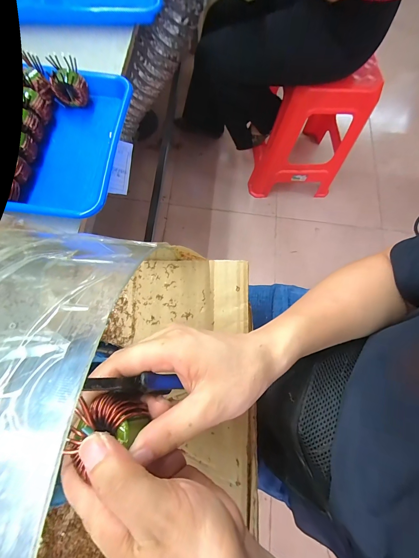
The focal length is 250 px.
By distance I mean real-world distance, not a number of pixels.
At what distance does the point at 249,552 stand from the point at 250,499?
9.7cm

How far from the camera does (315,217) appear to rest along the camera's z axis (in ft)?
3.82

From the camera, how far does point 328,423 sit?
26.4 cm

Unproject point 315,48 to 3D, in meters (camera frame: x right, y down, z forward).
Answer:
(0.313, -0.681, 0.751)

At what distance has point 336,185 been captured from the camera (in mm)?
1190

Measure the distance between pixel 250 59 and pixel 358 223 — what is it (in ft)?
2.58

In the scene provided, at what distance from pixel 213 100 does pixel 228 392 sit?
112.8 centimetres

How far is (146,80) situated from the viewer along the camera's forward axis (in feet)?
2.87

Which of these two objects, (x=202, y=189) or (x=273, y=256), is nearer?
(x=273, y=256)

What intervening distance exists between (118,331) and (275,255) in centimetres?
93.6

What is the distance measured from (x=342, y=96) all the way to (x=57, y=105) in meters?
0.80

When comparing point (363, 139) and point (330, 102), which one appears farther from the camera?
point (363, 139)

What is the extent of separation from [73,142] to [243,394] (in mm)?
436

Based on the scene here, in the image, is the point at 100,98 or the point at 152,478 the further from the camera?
the point at 100,98

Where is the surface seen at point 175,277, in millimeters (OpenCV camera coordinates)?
(-41, -2, 304)

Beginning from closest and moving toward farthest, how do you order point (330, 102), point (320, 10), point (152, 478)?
point (152, 478), point (320, 10), point (330, 102)

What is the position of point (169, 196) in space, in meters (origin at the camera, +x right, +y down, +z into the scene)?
(-0.187, -0.390, 1.199)

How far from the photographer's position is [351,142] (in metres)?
0.93

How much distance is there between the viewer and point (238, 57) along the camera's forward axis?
80.0 cm

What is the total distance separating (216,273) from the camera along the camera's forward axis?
297 mm

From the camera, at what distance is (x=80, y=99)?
39.3 cm

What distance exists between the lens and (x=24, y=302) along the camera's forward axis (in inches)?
4.19

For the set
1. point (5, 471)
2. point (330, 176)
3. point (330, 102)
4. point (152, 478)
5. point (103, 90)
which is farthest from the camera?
point (330, 176)
